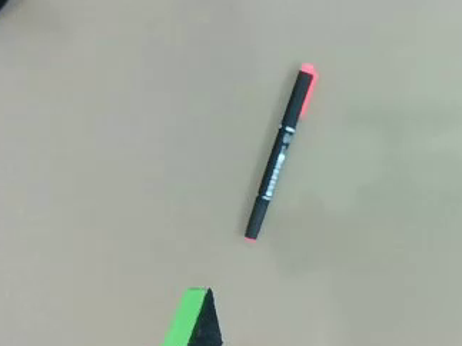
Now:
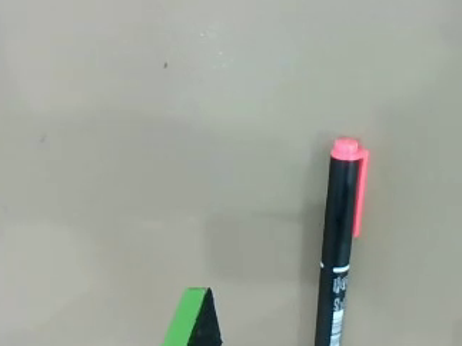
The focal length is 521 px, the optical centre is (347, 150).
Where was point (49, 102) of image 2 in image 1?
[162, 8]
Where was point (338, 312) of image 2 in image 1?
[282, 155]
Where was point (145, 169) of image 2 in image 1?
[203, 55]
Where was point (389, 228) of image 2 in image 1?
[318, 118]
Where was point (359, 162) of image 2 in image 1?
[310, 76]
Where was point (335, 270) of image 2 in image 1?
[287, 128]
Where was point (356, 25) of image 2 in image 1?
[326, 15]
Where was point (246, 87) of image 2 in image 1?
[268, 29]
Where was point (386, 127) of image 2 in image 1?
[329, 66]
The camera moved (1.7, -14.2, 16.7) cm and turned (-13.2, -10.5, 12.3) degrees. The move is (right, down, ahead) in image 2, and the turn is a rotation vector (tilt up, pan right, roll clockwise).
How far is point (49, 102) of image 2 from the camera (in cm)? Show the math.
In image 1: (162, 8)
Lens distortion: too large to triangulate
Depth by eye ≈ 18.0 cm
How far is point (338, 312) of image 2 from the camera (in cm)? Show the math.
In image 1: (282, 155)
Lens distortion: too large to triangulate
Depth by eye ≈ 19.6 cm
